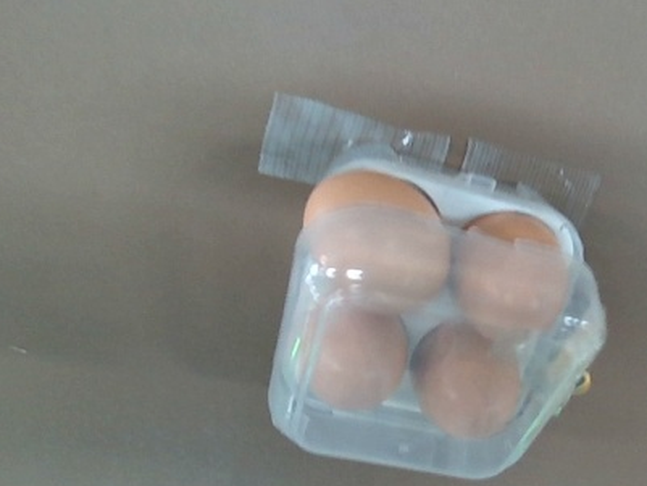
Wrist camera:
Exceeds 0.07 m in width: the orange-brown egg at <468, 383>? No.
